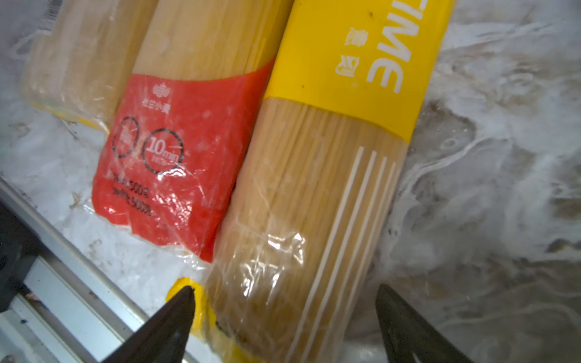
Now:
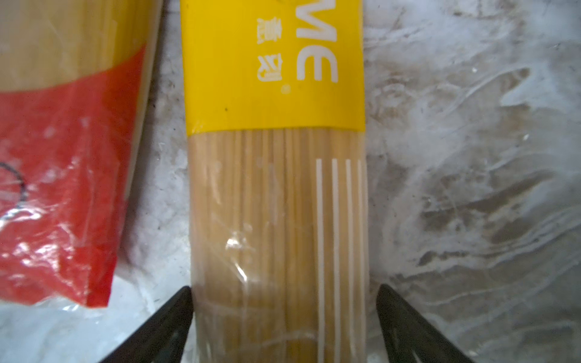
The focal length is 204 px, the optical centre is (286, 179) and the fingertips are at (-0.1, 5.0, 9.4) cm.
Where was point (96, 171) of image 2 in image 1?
[228, 149]
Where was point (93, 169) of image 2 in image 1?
[226, 147]
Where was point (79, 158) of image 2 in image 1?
[220, 137]
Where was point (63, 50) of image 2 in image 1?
[227, 55]
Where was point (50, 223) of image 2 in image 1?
[192, 183]
